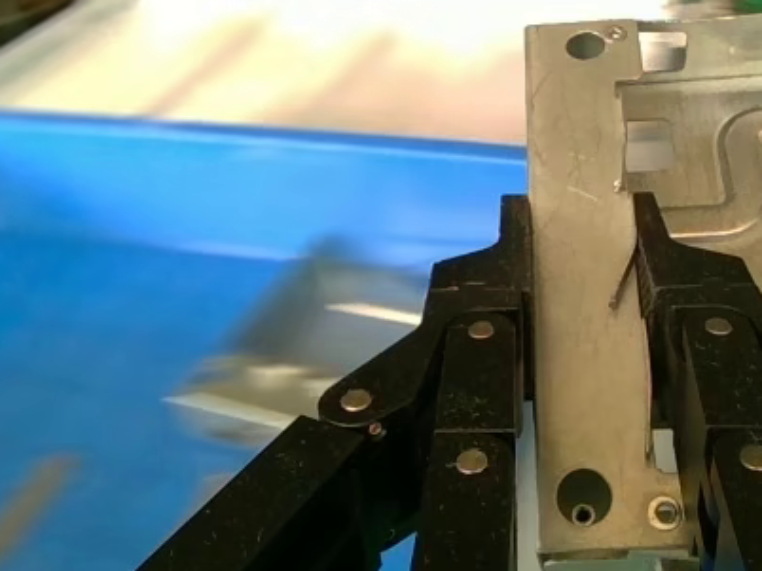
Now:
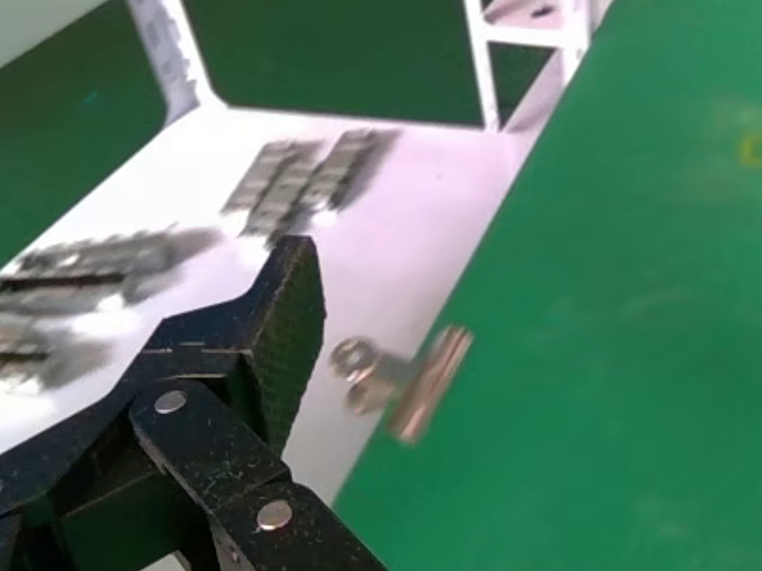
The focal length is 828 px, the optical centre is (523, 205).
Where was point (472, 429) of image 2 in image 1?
out of view
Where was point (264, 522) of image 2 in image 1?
on the gripper
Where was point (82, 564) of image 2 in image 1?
on the gripper
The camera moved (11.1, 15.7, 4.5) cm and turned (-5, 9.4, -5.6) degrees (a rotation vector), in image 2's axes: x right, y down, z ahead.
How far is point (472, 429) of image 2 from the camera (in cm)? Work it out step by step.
In image 1: out of view, so can't triangulate
Depth ≈ 41.3 cm
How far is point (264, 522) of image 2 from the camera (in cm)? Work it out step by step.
In image 1: it moves with the camera, so can't triangulate
Depth ≈ 8.7 cm
